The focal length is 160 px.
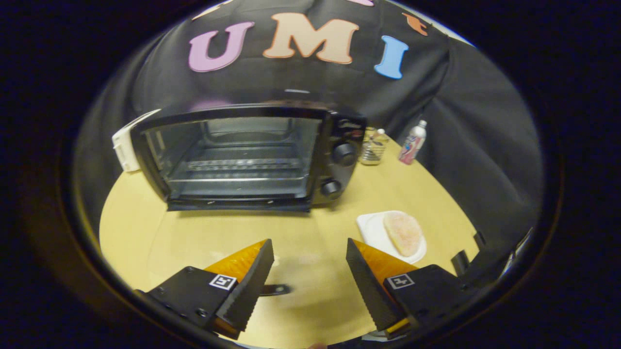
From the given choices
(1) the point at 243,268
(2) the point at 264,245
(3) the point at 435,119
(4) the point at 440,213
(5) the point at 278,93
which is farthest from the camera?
(3) the point at 435,119

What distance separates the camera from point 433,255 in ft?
0.79

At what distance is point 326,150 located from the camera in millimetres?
218

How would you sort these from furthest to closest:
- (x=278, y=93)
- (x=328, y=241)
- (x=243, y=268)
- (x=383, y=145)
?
(x=278, y=93), (x=383, y=145), (x=328, y=241), (x=243, y=268)

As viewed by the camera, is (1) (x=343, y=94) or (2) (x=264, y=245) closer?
(2) (x=264, y=245)

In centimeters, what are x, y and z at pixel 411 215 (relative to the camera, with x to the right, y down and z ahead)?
(23.4, 9.7, 32.5)

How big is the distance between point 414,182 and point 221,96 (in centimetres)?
81.6

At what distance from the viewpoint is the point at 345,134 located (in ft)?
0.68

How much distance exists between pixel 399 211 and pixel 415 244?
0.374 feet

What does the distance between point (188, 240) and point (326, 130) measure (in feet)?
1.10

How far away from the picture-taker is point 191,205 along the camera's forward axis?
0.756 ft

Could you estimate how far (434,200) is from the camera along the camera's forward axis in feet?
1.22

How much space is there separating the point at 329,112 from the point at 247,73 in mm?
544

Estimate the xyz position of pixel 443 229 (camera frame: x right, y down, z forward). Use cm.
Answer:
(33.6, 14.5, 29.3)

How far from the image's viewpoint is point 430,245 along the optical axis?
260 millimetres

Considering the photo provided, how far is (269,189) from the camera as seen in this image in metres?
0.28

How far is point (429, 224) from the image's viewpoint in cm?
30.5

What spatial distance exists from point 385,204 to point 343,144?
0.22 m

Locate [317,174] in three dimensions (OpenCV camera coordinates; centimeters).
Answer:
(0.4, -1.1, 24.7)

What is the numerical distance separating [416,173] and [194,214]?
2.173 feet

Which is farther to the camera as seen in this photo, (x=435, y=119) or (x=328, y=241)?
(x=435, y=119)

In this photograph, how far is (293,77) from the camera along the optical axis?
49.9 cm

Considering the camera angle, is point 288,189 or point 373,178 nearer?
point 288,189
